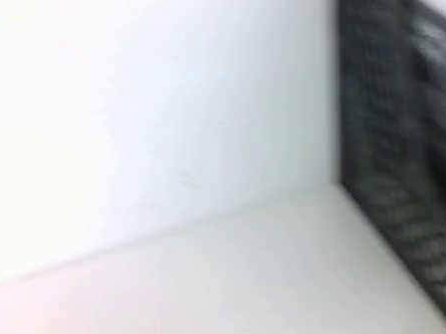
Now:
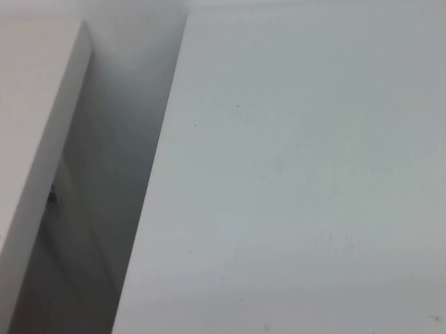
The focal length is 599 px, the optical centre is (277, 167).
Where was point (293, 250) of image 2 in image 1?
out of view
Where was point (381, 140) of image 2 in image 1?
out of view
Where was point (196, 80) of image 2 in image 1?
out of view
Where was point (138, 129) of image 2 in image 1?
out of view
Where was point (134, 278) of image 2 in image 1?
out of view
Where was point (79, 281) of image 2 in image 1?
out of view
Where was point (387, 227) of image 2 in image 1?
out of view
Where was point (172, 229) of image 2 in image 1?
out of view
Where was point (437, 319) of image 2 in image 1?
out of view
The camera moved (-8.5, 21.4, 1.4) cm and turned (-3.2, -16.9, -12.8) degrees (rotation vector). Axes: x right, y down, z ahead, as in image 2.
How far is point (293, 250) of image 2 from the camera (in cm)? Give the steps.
Same point in image 1: out of view, so can't triangulate
Depth by eye ≈ 36.1 cm
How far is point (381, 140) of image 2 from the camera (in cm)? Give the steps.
Same point in image 1: out of view, so can't triangulate
Depth by eye ≈ 43.9 cm
